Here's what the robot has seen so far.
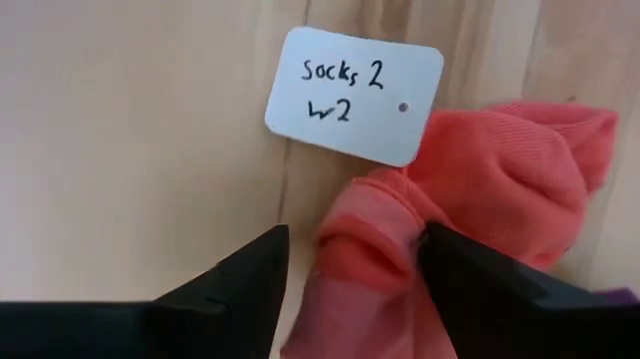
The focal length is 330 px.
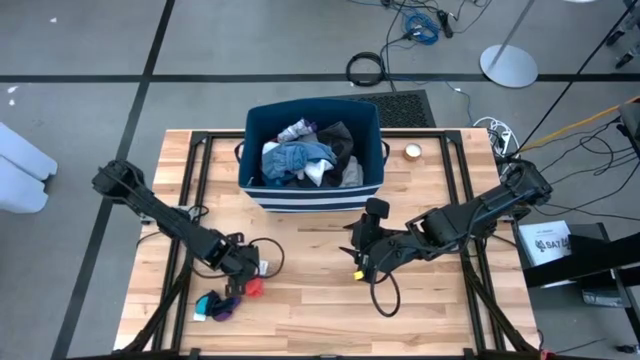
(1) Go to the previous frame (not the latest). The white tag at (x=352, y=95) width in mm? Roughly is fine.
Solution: about 49 mm
